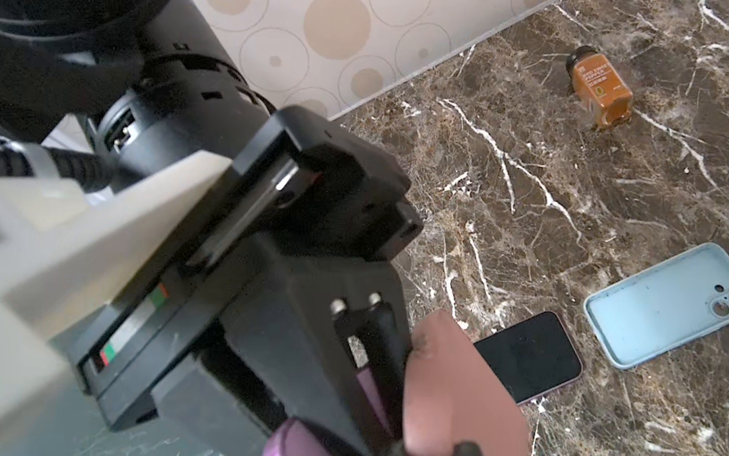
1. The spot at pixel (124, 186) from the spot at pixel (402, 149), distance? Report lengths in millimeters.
519 mm.
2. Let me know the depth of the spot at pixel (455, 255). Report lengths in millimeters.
517 mm.
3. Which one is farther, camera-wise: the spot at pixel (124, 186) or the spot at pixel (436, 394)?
The spot at pixel (124, 186).
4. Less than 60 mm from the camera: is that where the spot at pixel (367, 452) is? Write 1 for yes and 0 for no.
0
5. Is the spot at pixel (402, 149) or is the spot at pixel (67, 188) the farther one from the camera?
The spot at pixel (402, 149).
